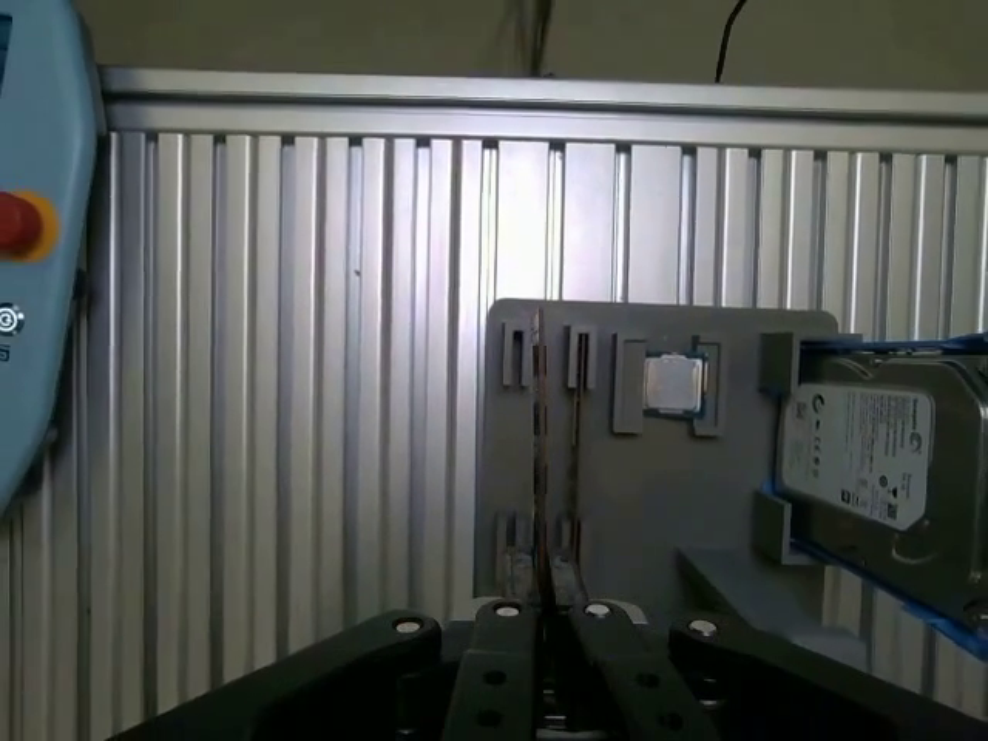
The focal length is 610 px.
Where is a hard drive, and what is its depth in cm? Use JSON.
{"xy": [883, 431], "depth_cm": 26.4}
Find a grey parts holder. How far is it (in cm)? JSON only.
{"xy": [664, 485], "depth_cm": 35.7}
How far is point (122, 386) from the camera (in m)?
0.358
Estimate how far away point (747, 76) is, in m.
0.366
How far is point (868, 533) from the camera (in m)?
0.272
